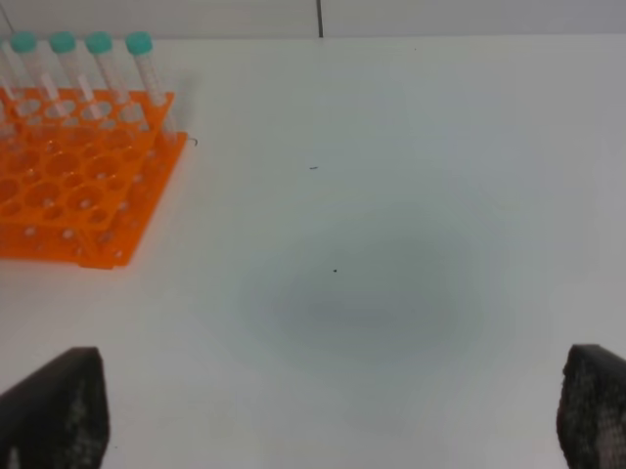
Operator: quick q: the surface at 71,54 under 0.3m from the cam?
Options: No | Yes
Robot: No
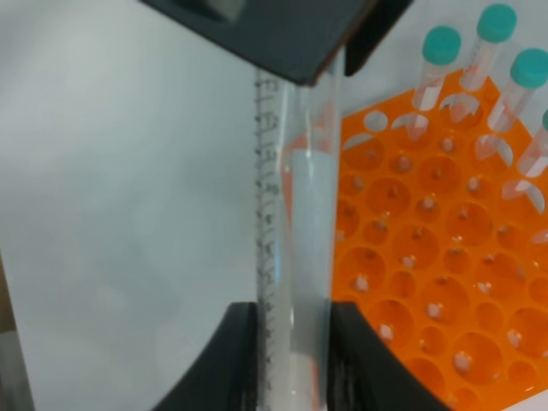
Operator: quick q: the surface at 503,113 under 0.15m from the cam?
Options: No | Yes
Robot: No
